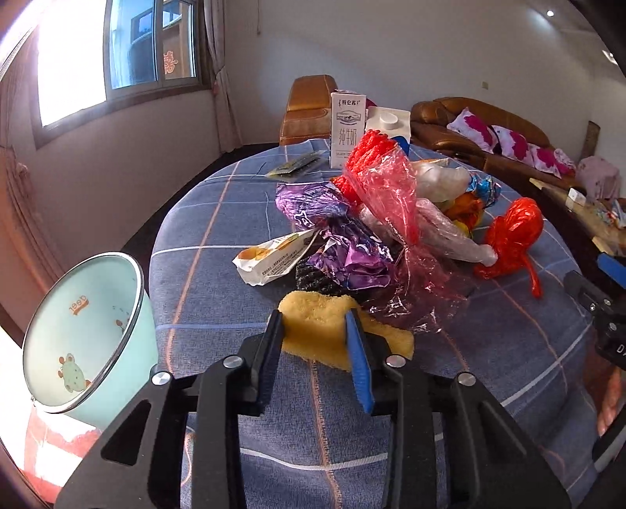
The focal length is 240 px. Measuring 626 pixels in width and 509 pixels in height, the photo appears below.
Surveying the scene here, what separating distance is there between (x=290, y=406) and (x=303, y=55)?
272.0 centimetres

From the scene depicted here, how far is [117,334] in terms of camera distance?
0.898ft

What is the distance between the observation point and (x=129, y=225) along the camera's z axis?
1125mm

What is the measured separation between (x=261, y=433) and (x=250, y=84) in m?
2.745

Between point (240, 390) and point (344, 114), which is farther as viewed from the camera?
point (344, 114)

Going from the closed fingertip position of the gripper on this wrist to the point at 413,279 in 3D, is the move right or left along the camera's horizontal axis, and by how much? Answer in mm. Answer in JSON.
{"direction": "right", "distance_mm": 61}

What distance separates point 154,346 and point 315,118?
3.864ft

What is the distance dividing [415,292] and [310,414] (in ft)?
0.306

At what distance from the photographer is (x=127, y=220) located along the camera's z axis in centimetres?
110.6

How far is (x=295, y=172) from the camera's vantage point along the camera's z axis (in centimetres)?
34.7

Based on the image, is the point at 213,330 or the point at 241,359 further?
the point at 213,330

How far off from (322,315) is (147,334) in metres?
0.154

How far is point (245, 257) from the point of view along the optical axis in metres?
0.164

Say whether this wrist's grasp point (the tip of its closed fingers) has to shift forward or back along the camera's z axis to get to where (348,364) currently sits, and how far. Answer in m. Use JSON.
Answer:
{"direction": "back", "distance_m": 0.025}

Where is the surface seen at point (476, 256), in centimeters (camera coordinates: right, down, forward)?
(11.5, -0.1, 14.2)

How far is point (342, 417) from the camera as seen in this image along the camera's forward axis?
3.73 inches

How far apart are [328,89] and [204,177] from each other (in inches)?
52.35

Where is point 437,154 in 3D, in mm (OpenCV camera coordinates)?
(263, -218, 431)

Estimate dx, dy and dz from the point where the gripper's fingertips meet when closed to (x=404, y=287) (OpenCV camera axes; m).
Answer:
(0.056, -0.016, 0.009)

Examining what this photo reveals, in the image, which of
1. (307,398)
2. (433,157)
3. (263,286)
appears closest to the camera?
(307,398)

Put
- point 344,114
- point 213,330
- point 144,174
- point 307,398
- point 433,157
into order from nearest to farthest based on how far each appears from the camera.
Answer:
point 307,398
point 213,330
point 344,114
point 433,157
point 144,174

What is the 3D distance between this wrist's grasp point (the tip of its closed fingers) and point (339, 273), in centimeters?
3.1

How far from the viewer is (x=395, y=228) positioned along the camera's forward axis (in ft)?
0.450

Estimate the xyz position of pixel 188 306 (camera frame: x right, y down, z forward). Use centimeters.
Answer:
(-8.5, 3.3, 14.7)

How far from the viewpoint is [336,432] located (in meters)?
0.089

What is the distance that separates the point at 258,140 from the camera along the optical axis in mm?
2400

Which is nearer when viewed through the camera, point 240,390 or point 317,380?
point 240,390
